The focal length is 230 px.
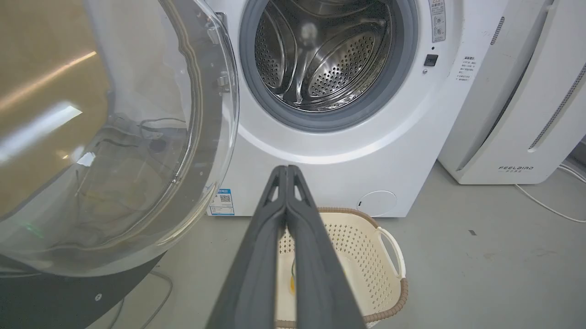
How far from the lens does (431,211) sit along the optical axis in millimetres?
748

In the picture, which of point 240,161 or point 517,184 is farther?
point 517,184

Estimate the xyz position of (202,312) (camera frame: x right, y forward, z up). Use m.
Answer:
(-0.193, 0.482, -0.339)

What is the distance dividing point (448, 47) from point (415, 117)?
147 millimetres

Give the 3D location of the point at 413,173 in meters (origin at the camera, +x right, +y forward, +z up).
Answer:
(0.323, 0.580, -0.039)

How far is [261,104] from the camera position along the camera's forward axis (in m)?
0.487

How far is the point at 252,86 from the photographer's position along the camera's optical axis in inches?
18.26

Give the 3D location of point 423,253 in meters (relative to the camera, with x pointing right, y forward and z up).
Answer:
(0.377, 0.618, -0.268)

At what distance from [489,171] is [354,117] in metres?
0.678

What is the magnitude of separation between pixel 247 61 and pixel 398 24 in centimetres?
29.5

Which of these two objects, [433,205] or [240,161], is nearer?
[240,161]

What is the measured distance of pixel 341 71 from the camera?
74.7 centimetres

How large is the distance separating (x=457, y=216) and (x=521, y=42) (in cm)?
55.3

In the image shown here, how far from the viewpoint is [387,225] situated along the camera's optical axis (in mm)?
696

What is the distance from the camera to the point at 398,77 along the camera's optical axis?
0.455 m

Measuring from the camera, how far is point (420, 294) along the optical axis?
52.7 centimetres

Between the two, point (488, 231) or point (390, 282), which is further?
point (488, 231)

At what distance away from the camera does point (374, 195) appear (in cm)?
62.5

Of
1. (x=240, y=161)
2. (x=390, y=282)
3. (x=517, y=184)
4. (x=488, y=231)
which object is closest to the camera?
(x=390, y=282)

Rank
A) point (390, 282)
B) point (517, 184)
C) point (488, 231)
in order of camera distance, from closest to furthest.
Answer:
point (390, 282)
point (488, 231)
point (517, 184)

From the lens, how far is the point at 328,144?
0.544m

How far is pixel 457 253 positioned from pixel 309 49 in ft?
2.573

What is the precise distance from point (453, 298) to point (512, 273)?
21.7 cm
